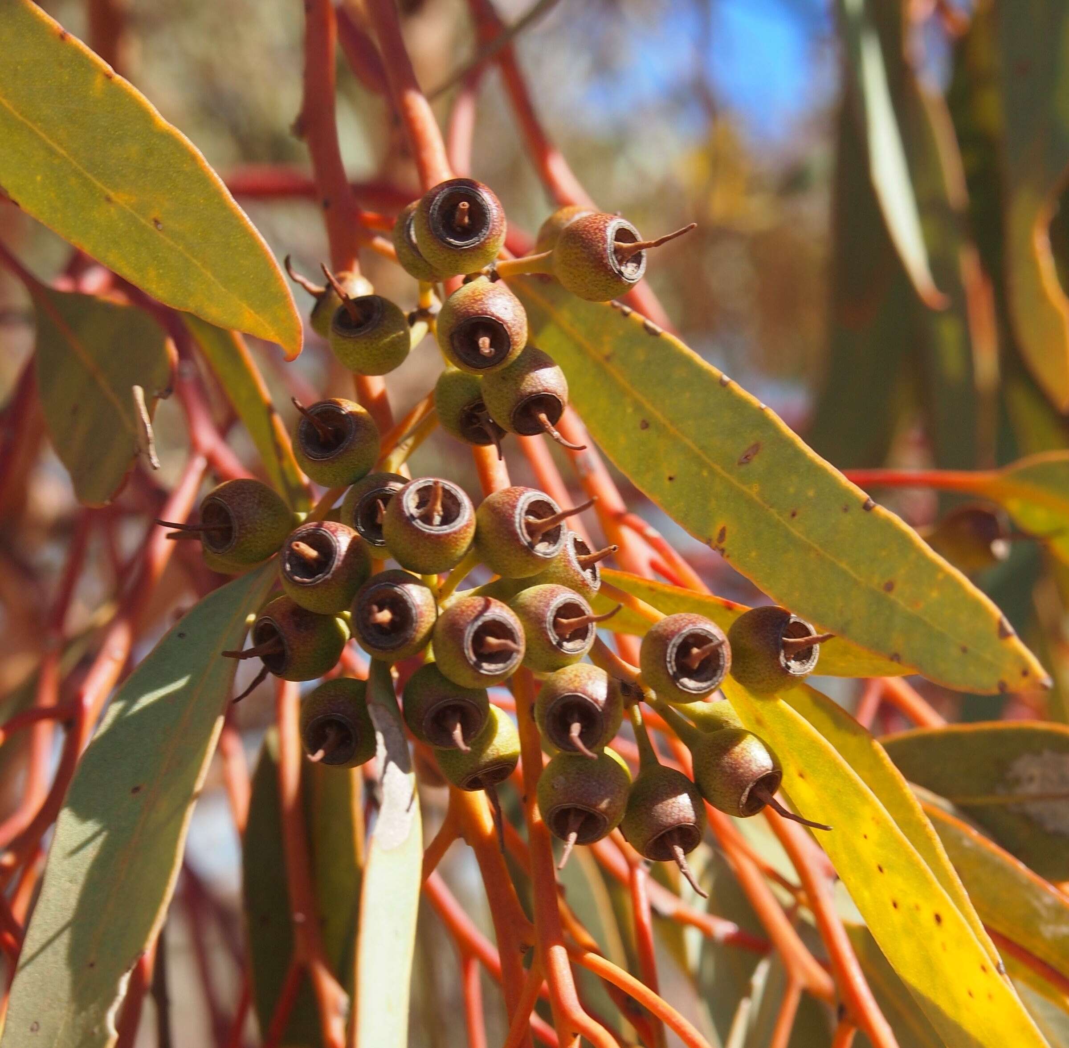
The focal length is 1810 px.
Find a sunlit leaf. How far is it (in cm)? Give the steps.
Location: (769, 496)
Edges: (516, 286), (1017, 684)
Apparent size = sqrt((1017 - 516)^2 + (684 - 286)^2) = 640 px
Physical size ≈ 6.8 cm
Distance from the camera = focal length * physical size / apparent size = 1810 * 6.8 / 640 = 19.2 cm
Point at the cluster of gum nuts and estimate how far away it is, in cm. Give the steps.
Location: (498, 542)
Edges: (332, 274), (691, 878)
Apparent size = sqrt((691 - 332)^2 + (878 - 274)^2) = 703 px
Physical size ≈ 6.9 cm
Distance from the camera = focal length * physical size / apparent size = 1810 * 6.9 / 703 = 17.8 cm
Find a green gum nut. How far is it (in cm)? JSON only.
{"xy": [297, 640], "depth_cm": 17.7}
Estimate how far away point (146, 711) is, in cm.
19.1
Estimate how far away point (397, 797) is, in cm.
17.3
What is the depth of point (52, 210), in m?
0.190
